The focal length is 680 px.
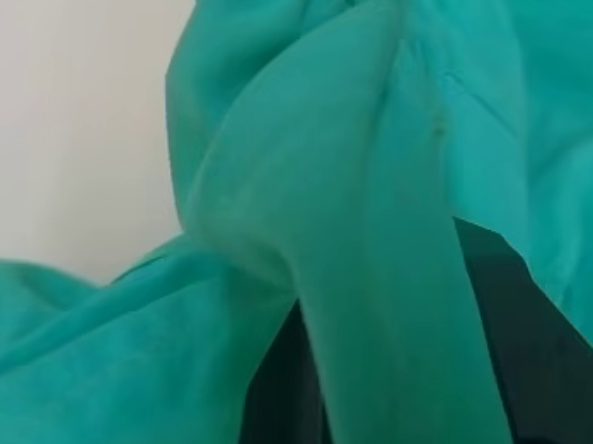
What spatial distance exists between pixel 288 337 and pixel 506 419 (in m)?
0.023

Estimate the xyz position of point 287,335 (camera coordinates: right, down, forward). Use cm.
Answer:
(-0.1, 1.2, 7.0)

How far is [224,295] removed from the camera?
0.331ft

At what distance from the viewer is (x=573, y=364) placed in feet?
0.209

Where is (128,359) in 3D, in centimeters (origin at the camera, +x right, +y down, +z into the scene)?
(-2.5, 2.1, 10.6)

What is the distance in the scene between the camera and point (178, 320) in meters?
0.105

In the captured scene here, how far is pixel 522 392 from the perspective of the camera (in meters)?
0.062

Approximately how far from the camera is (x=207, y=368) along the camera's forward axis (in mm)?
101

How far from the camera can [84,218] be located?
0.263m

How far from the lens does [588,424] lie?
5.9 centimetres

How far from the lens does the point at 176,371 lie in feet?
0.337

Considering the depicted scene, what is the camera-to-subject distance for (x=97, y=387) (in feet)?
0.345

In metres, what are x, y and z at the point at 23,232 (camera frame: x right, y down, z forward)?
(-0.105, 0.004, 0.267)
